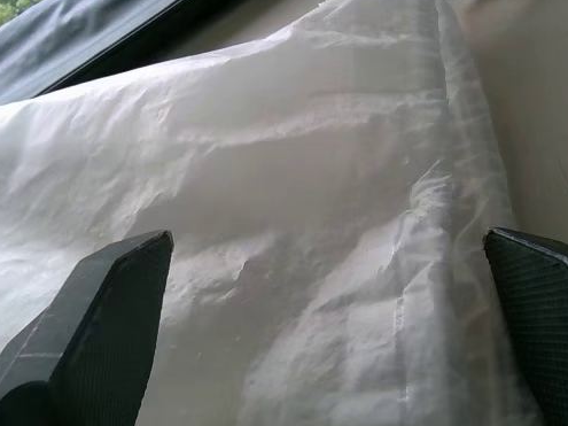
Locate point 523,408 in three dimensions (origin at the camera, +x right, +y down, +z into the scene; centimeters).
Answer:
(4.2, 3.5, 7.8)

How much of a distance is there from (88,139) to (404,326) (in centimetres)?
11.9

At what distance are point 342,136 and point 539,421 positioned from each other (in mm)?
81

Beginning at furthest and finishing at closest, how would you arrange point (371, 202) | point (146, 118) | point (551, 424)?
point (146, 118), point (371, 202), point (551, 424)

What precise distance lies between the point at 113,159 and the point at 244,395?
3.52 inches

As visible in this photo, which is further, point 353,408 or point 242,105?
point 242,105

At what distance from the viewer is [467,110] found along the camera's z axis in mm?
122

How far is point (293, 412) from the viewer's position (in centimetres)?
8.4

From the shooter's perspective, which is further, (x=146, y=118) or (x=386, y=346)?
(x=146, y=118)

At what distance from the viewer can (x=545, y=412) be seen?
0.250 ft

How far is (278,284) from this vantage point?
10.6cm

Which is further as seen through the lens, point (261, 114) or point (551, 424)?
point (261, 114)

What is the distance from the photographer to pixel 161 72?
0.15m

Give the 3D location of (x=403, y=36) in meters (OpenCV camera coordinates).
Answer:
(0.037, -0.055, 0.140)

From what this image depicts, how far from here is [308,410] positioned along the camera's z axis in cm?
8.3

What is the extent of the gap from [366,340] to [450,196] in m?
0.04

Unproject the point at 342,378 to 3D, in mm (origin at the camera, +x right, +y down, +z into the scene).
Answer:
(11, 31, 84)

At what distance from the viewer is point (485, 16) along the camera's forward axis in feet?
0.60

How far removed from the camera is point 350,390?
81 millimetres

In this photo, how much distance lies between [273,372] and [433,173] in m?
0.06

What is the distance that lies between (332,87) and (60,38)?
0.24 metres

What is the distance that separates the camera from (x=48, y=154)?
0.15 meters

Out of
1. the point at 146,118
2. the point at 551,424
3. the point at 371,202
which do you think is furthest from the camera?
the point at 146,118
